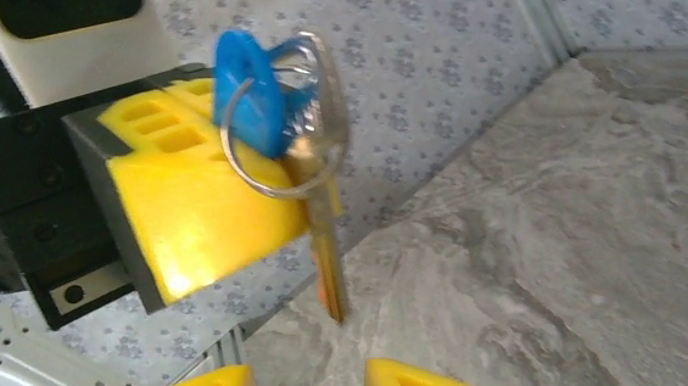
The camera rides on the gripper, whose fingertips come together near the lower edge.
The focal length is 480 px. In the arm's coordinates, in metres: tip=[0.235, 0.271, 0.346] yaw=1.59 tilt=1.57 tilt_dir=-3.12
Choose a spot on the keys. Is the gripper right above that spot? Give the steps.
Keys: at (247, 104)
Spot straight below the gripper: below the image
Error right in the image ≈ 0.020 m
Error up in the image ≈ 0.021 m
Image right, in the arm's axes = (cos(yaw), sin(yaw)) = (cos(1.59), sin(1.59)) = (-0.019, 1.000)
Image up, in the arm's axes = (-sin(yaw), cos(yaw)) = (-1.000, -0.019)
Move = error right * image right + error up * image up = 0.020 * (-0.019, 1.000) + 0.021 * (-1.000, -0.019) = (-0.021, 0.020) m
Goal = tip + move = (0.235, 0.271) + (-0.021, 0.020) = (0.214, 0.291) m
Distance to move = sqrt((-0.021)^2 + 0.020^2) = 0.029 m
Lined up (within 0.02 m)? 0.029 >= 0.02, so no
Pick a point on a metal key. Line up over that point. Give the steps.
Metal key: at (328, 240)
Spot straight below the gripper: below the image
Error right in the image ≈ 0.018 m
Error up in the image ≈ 0.013 m
Image right, in the arm's axes = (cos(yaw), sin(yaw)) = (cos(1.59), sin(1.59)) = (-0.019, 1.000)
Image up, in the arm's axes = (-sin(yaw), cos(yaw)) = (-1.000, -0.019)
Move = error right * image right + error up * image up = 0.018 * (-0.019, 1.000) + 0.013 * (-1.000, -0.019) = (-0.013, 0.018) m
Goal = tip + move = (0.235, 0.271) + (-0.013, 0.018) = (0.222, 0.289) m
Distance to move = sqrt((-0.013)^2 + 0.018^2) = 0.022 m
Lined up already (within 0.02 m)? 0.022 >= 0.02, so no
